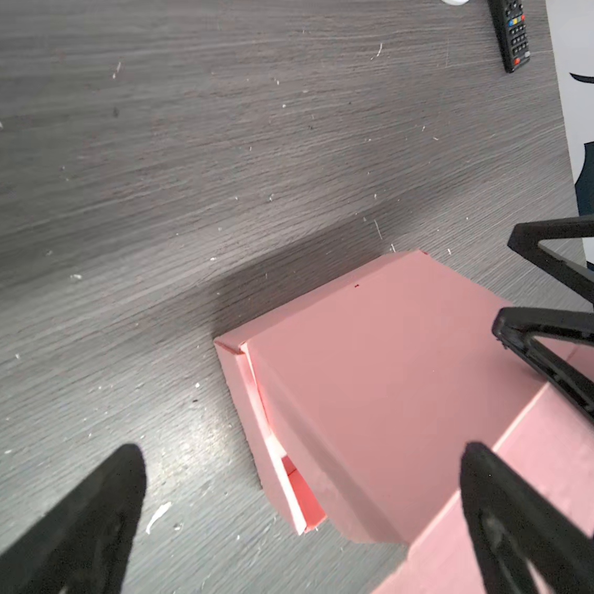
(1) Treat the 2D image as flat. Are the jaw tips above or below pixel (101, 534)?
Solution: In the 2D image, the jaw tips are above pixel (101, 534).
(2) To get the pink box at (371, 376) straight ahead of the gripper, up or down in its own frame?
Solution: It's down in the gripper's frame.
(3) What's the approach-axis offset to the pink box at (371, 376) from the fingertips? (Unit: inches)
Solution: That'd be 2.4 in.
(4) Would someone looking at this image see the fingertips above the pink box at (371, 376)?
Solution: No.
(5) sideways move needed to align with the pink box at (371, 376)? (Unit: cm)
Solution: Probably 3.5 cm to the right.
